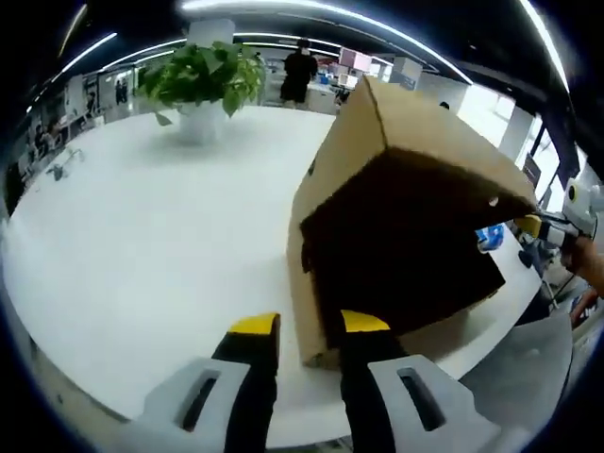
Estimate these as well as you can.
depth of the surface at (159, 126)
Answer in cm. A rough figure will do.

57 centimetres.

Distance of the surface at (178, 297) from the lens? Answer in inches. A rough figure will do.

7 inches from the camera.

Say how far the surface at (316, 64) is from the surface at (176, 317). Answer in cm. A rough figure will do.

Estimated: 295 centimetres.

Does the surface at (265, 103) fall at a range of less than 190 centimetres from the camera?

No.

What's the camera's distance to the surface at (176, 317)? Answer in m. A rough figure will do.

About 0.17 metres from the camera.

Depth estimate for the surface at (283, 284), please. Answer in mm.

232 millimetres, roughly.

